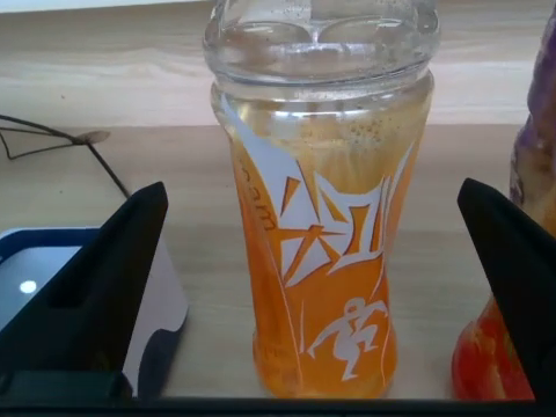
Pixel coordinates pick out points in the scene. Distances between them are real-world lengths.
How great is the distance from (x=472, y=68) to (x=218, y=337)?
0.372 metres

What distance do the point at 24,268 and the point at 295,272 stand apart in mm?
149

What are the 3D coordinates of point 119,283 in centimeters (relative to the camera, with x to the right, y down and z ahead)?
(-3.6, 1.7, 8.8)

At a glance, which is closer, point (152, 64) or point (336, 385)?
point (336, 385)

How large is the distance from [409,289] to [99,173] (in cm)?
34.6

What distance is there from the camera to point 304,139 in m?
0.092

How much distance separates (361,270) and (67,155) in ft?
1.492

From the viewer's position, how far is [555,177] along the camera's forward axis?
0.343ft

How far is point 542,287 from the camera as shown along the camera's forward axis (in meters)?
0.082

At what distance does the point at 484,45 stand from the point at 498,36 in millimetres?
14

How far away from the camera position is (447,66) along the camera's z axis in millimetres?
402

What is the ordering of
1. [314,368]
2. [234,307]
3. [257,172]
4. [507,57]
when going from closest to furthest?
1. [257,172]
2. [314,368]
3. [234,307]
4. [507,57]

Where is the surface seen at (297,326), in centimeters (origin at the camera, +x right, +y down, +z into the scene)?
(0.7, 4.2, 13.7)

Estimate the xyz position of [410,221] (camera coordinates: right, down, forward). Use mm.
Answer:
(105, 11, 298)

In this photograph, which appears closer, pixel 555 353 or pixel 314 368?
pixel 555 353

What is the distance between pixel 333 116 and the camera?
3.56 inches

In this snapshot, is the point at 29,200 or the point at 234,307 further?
the point at 29,200

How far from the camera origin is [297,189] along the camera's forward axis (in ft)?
0.331

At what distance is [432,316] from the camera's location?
0.223m

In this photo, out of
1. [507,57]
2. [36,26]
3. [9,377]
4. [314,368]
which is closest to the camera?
[9,377]

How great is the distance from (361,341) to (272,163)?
8.6 cm

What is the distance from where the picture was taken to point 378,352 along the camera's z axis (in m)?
0.156

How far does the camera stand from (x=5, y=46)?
501 mm
